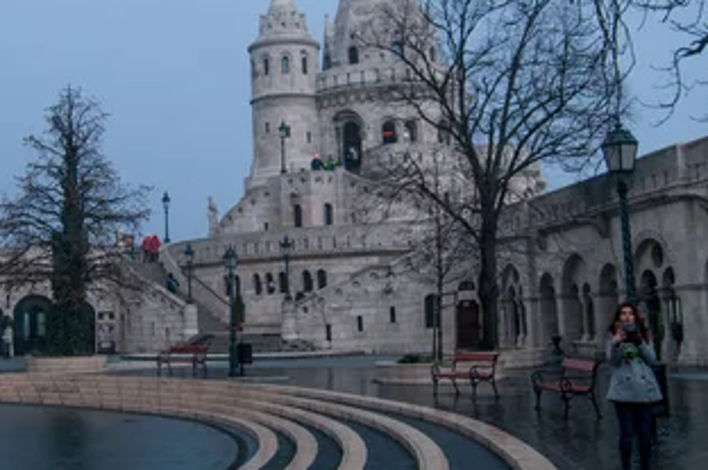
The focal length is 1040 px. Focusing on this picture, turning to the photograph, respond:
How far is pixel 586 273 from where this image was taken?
33511 mm

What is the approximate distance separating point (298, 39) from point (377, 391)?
51.3 metres

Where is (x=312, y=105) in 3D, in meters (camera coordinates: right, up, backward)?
(-2.78, 8.57, -68.71)

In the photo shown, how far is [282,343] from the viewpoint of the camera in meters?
41.9

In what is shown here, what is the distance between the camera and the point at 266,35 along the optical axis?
69320 mm

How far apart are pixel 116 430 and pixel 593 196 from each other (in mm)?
17708

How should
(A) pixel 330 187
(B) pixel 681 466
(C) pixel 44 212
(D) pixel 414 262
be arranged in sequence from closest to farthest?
(B) pixel 681 466 → (C) pixel 44 212 → (D) pixel 414 262 → (A) pixel 330 187

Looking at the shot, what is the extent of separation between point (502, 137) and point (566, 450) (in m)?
13.6

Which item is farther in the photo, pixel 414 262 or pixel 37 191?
pixel 414 262

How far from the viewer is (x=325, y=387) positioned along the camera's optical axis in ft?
71.2

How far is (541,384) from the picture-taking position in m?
16.1

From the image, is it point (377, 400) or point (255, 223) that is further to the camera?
point (255, 223)

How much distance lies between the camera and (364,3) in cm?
6750

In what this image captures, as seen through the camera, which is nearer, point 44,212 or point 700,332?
point 700,332

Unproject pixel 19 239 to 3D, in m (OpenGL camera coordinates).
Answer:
(-10.32, -0.17, -31.26)

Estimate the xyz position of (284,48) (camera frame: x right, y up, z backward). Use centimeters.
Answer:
(-458, 1237, -6854)

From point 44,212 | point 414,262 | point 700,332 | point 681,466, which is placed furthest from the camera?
point 414,262

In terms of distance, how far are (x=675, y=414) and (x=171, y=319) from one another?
32412mm

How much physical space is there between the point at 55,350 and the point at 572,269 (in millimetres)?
16645

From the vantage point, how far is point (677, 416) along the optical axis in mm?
14874

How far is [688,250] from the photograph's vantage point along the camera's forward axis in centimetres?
2639

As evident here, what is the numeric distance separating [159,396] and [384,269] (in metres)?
21.2

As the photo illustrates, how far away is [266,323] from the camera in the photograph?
4916 cm
